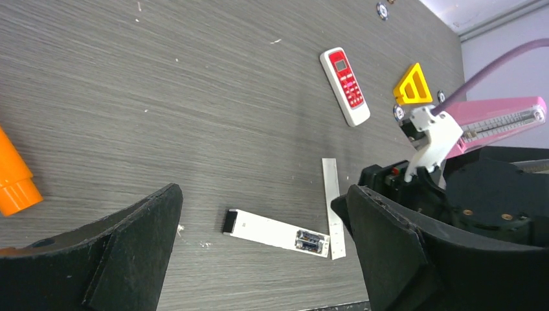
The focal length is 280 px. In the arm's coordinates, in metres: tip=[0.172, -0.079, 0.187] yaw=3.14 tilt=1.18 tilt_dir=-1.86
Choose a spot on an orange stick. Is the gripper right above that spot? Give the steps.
Orange stick: pixel (13, 181)
Spot straight below the gripper: (173, 203)
Offset right in the image ≈ -0.126 m
Offset up in the image ≈ 0.012 m
Image right, in the arm's axes = (cos(yaw), sin(yaw)) = (cos(3.14), sin(3.14)) = (-1.000, 0.002)
Image up, in the arm's axes = (-sin(yaw), cos(yaw)) = (-0.002, -1.000)
Move = offset right × image right + offset up × image up = -0.126 × (-1.000, 0.002) + 0.012 × (-0.002, -1.000) = (0.126, -0.012) m
New position = tip + move = (0.172, -0.079) + (0.126, -0.012) = (0.298, -0.091) m
Length of the move = √(0.126² + (-0.012)²) = 0.127 m
Lined up (within 0.02 m)? 0.127 ≥ 0.02, so no
